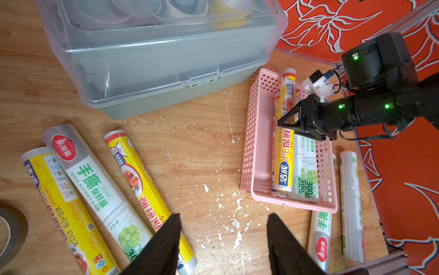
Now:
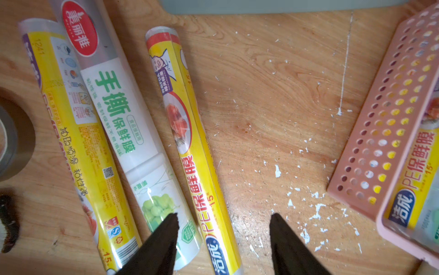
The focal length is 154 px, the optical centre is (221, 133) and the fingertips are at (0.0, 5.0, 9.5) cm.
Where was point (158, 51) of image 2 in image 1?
[113, 144]
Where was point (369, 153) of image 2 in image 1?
[251, 158]
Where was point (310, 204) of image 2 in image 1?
[232, 201]
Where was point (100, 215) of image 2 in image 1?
[89, 255]
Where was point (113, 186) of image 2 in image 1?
[95, 234]
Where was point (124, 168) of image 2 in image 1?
[101, 218]
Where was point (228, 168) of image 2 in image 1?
[173, 198]
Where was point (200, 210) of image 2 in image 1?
[157, 228]
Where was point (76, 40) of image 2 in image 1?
[63, 154]
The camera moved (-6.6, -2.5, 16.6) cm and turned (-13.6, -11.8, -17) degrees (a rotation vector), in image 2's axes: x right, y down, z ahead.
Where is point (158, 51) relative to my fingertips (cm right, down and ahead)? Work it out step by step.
Match in image 1: (113, 144)
Lens distortion: small, but non-square pixels can throw off triangulation
Estimated depth ≈ 17.5 cm
Right of the camera ≈ -7.2 cm
Down from the camera ≈ -8.7 cm
Offset = (right, down, depth) - fingertips = (-7.2, -8.7, 17.5) - (0.0, 5.0, 9.5) = (-7.2, -13.7, 8.0) cm
Between the fingers? no
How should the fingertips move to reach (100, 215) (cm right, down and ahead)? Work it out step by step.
Match in image 1: (89, 255)
Lens distortion: small, but non-square pixels can throw off triangulation
Estimated depth ≈ 16.8 cm
Right of the camera ≈ -13.2 cm
Down from the camera ≈ 8.4 cm
Offset = (right, down, depth) - fingertips = (-13.2, 8.4, 16.8) - (0.0, 5.0, 9.5) = (-13.2, 3.4, 7.3) cm
Between the fingers? no
